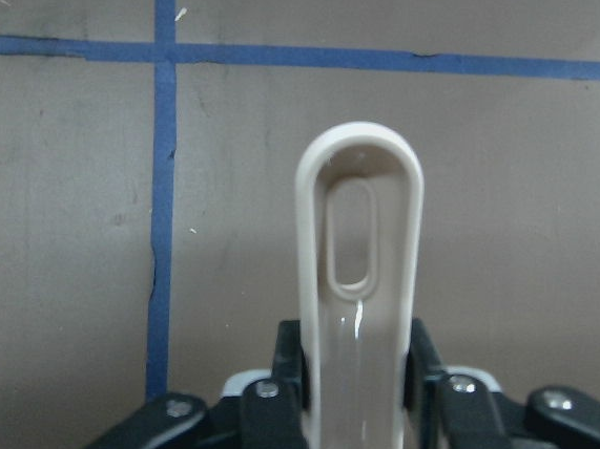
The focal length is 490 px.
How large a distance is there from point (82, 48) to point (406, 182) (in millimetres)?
187

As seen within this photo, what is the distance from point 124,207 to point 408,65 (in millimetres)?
155

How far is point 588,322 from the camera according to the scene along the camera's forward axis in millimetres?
239

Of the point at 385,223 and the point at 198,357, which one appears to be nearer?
the point at 385,223

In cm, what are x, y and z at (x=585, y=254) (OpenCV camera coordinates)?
(14.3, 1.5, 24.1)

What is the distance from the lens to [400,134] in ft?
0.792

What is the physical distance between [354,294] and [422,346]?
2.9 centimetres

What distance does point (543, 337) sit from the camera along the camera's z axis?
0.238 meters

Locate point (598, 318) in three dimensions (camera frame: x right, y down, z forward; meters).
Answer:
(0.149, 0.047, 0.239)

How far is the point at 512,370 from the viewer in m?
0.237

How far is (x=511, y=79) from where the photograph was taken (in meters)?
0.244

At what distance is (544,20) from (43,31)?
249mm

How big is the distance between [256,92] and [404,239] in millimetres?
135

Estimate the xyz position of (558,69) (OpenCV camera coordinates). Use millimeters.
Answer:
(132, -79, 245)

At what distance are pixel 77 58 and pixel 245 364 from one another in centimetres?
16.8

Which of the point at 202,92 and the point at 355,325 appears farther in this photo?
the point at 202,92

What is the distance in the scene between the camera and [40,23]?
0.240m

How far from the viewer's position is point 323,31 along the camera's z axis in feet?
0.798

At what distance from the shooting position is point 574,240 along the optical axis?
0.241 metres

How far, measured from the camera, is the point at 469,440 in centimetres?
8.2

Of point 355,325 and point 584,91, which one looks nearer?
point 355,325
